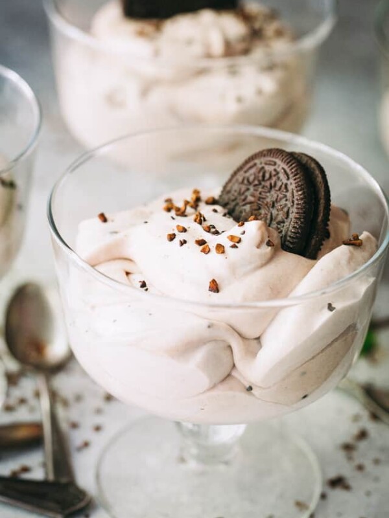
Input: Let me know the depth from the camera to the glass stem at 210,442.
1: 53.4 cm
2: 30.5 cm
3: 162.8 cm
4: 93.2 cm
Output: 1
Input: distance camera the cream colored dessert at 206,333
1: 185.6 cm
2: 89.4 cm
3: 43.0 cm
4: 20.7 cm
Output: 3
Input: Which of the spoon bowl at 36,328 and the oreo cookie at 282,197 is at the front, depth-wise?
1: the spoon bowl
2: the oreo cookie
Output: 2
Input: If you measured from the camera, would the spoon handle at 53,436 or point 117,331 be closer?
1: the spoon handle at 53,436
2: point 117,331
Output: 2
